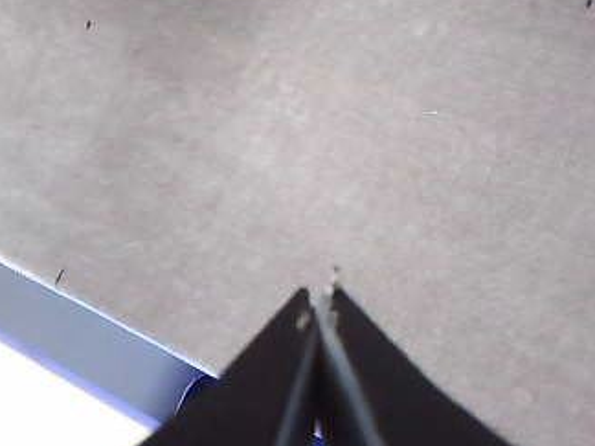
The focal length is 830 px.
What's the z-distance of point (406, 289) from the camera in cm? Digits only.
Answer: 41.7
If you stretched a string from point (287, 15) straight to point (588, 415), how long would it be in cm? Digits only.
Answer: 26.2
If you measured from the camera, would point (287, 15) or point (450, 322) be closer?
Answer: point (450, 322)
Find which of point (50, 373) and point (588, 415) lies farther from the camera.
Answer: point (50, 373)
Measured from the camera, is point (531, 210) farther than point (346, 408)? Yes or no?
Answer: yes
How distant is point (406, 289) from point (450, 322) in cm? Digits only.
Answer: 2.7
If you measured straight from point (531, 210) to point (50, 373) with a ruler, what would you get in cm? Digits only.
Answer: 28.2
